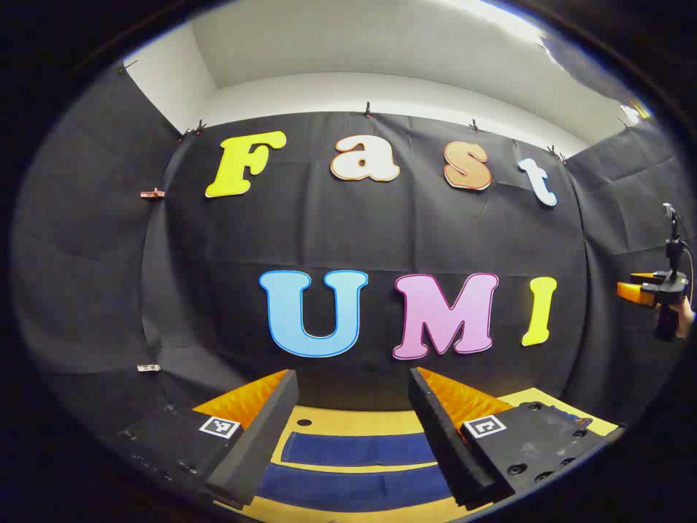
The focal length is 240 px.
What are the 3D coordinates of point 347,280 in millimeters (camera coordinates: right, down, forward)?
(-3, 62, 657)

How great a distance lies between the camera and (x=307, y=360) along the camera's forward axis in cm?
64.7

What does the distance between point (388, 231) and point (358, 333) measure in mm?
350

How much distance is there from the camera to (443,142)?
688 mm

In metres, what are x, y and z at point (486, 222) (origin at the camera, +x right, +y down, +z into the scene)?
(0.448, -0.147, 0.655)

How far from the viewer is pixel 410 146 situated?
0.689 m

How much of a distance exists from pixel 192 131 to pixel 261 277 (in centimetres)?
84.5

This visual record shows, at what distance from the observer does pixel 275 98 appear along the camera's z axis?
73.4cm

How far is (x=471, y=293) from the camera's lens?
63.5cm

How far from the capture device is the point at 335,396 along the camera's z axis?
0.647 metres

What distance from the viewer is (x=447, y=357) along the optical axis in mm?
628

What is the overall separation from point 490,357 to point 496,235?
472 millimetres

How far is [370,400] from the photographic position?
0.645 m

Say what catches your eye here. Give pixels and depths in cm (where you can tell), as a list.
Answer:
- worktop (356,421): 63.9 cm
- jeans (354,489)

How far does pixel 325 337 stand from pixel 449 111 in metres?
1.119
